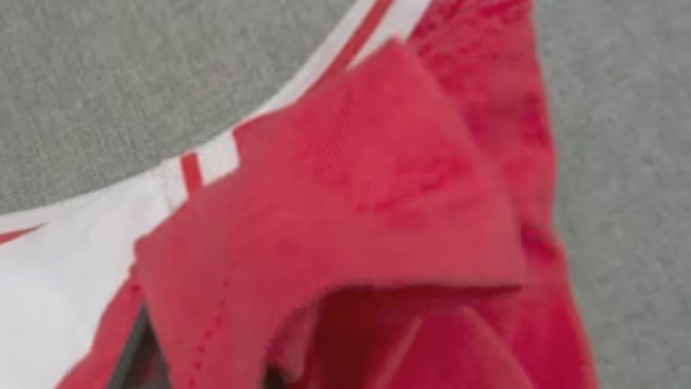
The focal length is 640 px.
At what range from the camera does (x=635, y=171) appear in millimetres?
154

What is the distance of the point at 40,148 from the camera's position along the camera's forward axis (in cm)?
14.0

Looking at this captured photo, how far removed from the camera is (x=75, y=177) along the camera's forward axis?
0.14 m

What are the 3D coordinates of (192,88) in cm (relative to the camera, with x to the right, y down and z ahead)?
(-3.6, -2.5, 14.6)

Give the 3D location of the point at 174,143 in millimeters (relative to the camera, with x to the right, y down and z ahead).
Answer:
(-39, -12, 143)

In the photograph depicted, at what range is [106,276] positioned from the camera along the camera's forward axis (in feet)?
0.42

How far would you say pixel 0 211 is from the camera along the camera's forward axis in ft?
0.45

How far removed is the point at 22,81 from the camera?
14.4cm

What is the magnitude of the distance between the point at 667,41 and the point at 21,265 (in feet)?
0.51

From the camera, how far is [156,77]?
0.480 feet

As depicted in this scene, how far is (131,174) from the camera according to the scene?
0.459ft

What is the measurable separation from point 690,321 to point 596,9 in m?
0.07

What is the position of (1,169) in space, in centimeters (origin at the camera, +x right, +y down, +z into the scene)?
(-8.1, -0.7, 13.8)

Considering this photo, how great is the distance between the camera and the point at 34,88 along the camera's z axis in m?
0.14
